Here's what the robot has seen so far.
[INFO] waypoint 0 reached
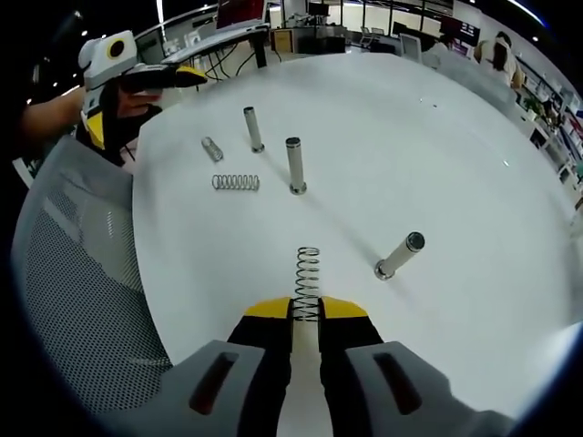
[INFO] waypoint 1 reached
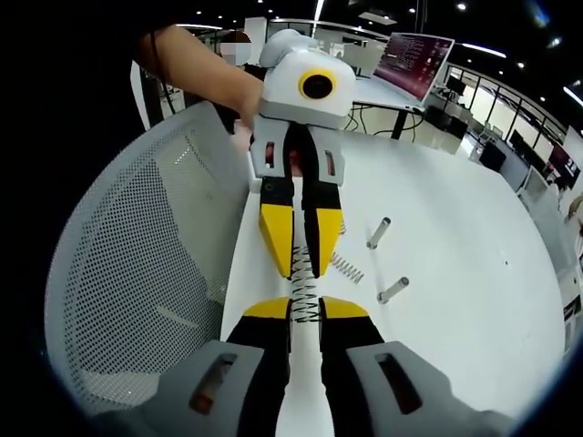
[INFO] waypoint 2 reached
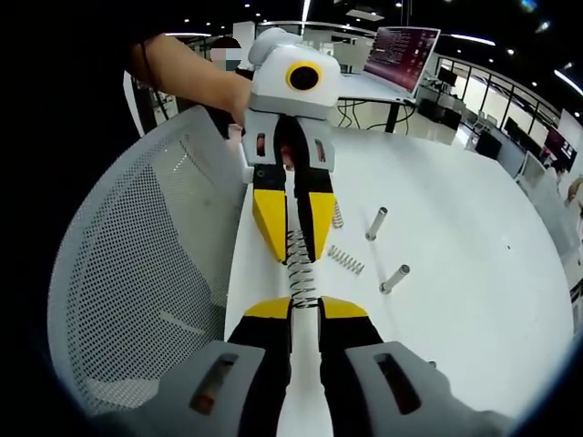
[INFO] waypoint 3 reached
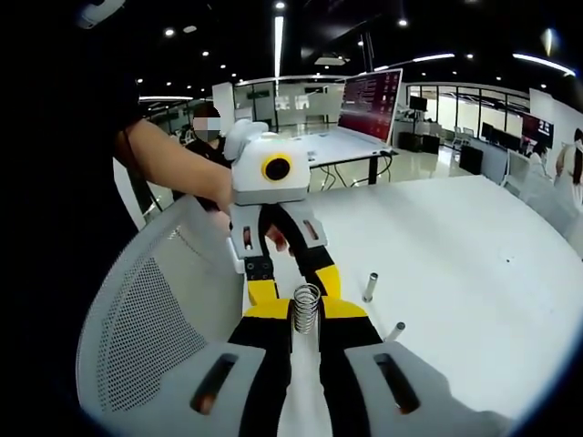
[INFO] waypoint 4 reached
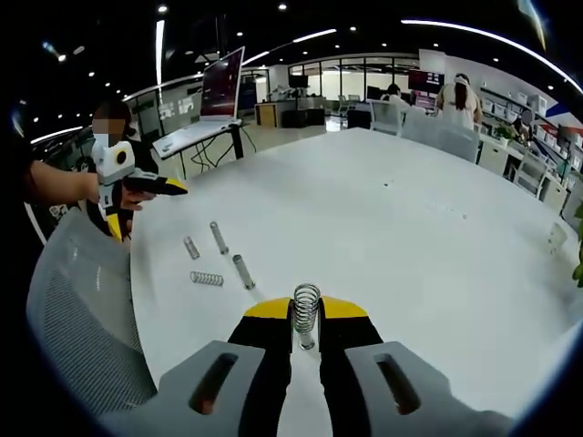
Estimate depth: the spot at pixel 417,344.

15.1 cm from the camera.

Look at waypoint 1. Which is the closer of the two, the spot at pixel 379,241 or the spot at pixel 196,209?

The nearer one is the spot at pixel 196,209.

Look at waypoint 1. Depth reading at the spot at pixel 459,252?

Maybe 26.7 cm.

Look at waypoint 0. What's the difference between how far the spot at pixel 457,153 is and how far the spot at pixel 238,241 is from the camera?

Around 5.1 cm, I think.

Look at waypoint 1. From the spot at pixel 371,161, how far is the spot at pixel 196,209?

They're about 39.6 cm apart.

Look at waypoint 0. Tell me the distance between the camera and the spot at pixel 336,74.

39.5 cm from the camera.

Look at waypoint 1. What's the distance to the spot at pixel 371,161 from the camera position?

It's roughly 43.9 cm from the lens.

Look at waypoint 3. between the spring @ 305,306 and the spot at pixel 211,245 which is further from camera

The more distant is the spot at pixel 211,245.

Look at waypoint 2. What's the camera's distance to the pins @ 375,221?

Around 24.8 cm.

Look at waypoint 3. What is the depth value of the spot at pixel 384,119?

Estimated at 45.9 cm.

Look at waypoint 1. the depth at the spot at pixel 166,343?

That's 13.5 cm.

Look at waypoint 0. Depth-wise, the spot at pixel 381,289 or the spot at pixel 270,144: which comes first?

the spot at pixel 381,289

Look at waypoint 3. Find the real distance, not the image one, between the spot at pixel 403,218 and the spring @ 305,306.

That's roughly 43.8 cm.

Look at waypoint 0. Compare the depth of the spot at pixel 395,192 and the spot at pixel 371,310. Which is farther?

The spot at pixel 395,192 is the farther one.

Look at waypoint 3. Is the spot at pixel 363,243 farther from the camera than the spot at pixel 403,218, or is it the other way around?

The spot at pixel 403,218 is deeper.

